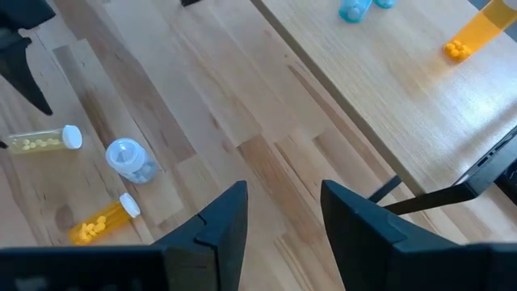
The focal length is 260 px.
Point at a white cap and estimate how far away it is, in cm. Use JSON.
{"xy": [73, 137], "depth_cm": 29.4}
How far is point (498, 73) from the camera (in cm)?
23.4
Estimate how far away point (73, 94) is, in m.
0.327
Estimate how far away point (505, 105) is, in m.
0.221
